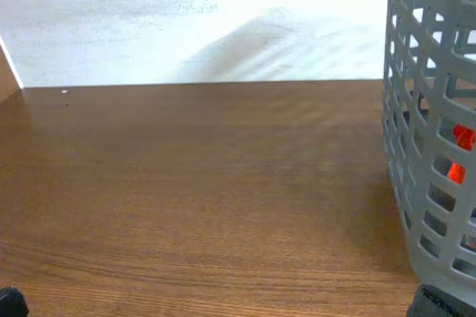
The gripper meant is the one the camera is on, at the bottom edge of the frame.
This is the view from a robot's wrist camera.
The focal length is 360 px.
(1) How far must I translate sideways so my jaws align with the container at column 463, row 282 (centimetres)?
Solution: 16.1 centimetres to the right
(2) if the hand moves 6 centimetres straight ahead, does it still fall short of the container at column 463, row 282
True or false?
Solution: True
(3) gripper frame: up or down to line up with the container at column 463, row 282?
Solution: Down
